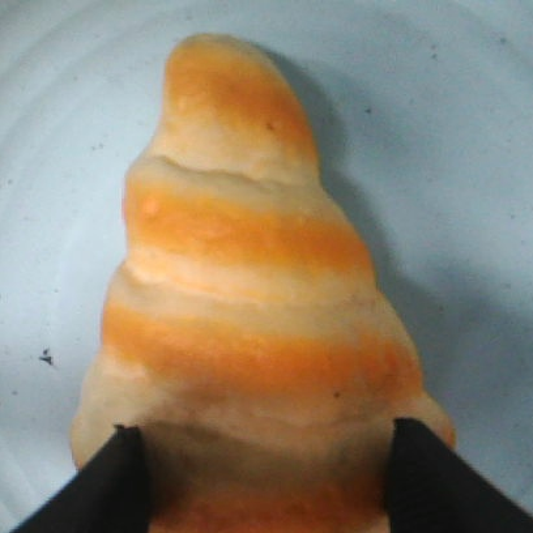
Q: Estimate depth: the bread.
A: Its depth is about 4.7 inches.
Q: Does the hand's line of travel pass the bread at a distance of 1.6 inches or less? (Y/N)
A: Y
